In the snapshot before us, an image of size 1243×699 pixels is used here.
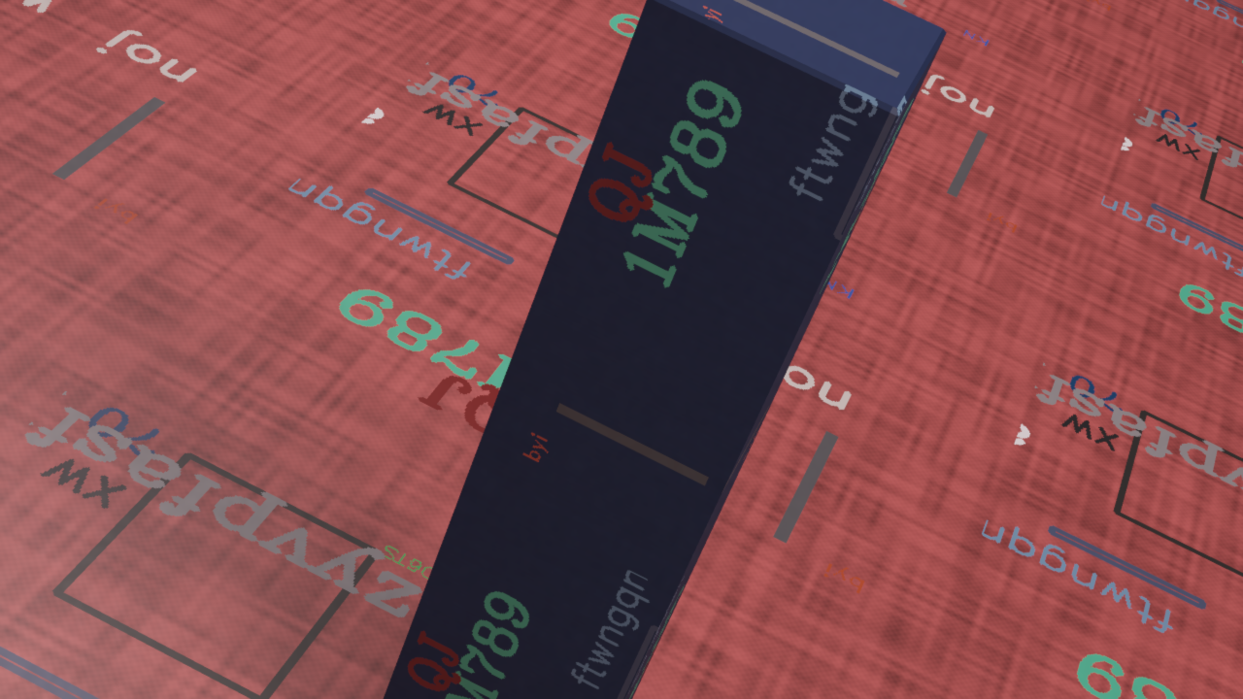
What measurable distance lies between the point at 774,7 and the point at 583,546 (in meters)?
0.109

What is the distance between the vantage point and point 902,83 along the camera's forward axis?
0.354 m

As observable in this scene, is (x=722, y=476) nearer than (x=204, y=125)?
Yes

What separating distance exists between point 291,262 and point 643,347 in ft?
0.759

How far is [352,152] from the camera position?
646 mm

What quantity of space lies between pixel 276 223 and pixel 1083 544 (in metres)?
0.240

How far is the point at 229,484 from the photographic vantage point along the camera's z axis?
1.698 feet

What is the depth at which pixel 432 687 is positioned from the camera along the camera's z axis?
1.439 ft

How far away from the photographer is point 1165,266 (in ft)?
2.473

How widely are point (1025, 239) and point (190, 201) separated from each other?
0.941ft

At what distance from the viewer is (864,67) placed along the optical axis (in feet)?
1.163

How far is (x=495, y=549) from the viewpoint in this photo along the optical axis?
41.6cm

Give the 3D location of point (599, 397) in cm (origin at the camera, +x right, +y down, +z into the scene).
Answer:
(-0.4, 0.9, 39.1)

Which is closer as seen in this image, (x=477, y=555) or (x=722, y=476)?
(x=722, y=476)

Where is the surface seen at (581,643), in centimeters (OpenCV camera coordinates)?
(-0.8, 5.6, 42.0)

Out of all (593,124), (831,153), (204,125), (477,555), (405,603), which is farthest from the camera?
(593,124)

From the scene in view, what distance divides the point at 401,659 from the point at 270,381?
134mm

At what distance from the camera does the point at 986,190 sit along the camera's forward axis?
2.476 feet

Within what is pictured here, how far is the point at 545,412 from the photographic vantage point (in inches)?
15.62

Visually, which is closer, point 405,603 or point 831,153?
point 831,153

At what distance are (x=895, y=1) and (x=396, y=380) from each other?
0.358 m

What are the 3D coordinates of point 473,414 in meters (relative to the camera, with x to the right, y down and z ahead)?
(-0.038, 0.017, 0.568)

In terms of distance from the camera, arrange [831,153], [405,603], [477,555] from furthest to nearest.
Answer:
[405,603] > [477,555] > [831,153]
